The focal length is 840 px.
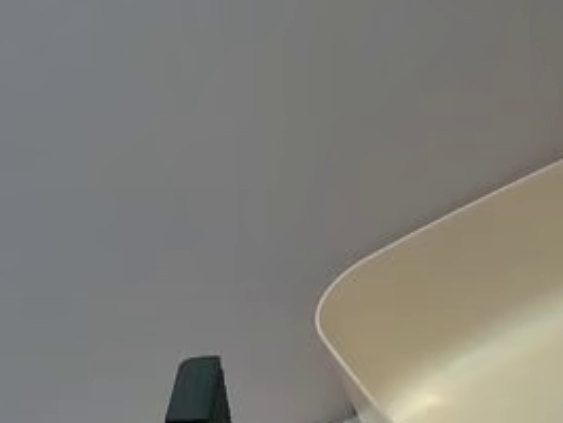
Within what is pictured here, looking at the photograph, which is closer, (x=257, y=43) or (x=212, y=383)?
(x=212, y=383)

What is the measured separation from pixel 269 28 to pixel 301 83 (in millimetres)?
29

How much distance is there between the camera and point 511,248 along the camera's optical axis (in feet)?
1.429

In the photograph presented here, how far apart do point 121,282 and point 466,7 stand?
0.683 feet

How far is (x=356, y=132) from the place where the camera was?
397mm

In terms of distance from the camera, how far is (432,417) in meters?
0.407

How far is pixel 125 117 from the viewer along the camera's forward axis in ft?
1.164

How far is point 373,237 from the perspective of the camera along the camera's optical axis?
0.418 m

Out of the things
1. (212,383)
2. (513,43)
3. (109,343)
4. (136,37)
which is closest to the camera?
(212,383)

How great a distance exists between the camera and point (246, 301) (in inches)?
15.72

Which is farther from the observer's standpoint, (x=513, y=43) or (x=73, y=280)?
(x=513, y=43)

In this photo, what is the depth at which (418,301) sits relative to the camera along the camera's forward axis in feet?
1.385

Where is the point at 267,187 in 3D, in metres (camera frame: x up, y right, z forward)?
(0.011, -0.006, 0.388)

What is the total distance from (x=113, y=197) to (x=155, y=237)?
27 millimetres

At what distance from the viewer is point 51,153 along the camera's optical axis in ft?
1.141

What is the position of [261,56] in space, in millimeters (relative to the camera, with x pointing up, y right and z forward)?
(68, -8, 369)

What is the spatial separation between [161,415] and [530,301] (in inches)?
7.93

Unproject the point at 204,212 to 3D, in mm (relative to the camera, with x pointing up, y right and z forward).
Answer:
(0, -34, 379)

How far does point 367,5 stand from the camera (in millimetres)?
381

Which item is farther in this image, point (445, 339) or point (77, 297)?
point (445, 339)

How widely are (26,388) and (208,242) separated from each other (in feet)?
0.326

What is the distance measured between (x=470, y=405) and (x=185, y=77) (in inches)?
8.24

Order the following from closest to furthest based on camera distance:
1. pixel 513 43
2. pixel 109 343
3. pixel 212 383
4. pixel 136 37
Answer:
1. pixel 212 383
2. pixel 136 37
3. pixel 109 343
4. pixel 513 43
